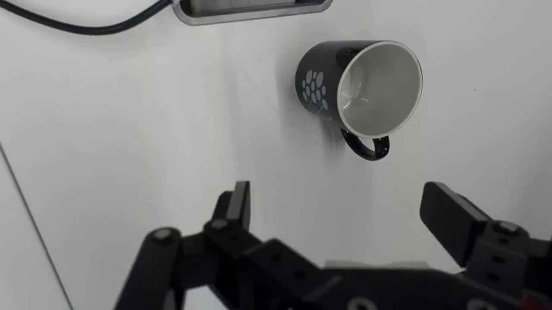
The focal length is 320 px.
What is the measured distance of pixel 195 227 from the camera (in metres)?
0.368

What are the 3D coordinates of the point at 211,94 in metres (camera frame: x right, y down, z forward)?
(-0.069, -0.064, 0.330)

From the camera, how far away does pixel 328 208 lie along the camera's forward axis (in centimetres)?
41.6

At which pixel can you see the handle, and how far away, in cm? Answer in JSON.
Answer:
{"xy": [381, 148], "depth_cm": 30.6}

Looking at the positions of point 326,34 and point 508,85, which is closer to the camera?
point 326,34

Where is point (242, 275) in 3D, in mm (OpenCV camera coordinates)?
(-11, 37, 98)

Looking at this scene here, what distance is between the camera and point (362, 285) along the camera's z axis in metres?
0.089

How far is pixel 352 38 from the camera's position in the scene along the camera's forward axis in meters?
0.356

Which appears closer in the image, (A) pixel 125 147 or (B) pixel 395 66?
(B) pixel 395 66

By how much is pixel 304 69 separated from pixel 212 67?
0.311ft

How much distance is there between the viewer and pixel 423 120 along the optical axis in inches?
16.46

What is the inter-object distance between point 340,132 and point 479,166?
0.803 ft

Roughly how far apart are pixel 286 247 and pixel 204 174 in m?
0.269

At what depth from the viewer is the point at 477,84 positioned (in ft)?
1.405

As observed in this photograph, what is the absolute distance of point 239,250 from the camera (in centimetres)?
10.1

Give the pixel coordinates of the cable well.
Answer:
[254, 17]

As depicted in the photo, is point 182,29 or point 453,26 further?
point 453,26

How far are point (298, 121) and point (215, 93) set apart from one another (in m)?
0.100

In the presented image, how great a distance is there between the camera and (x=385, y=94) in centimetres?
32.2
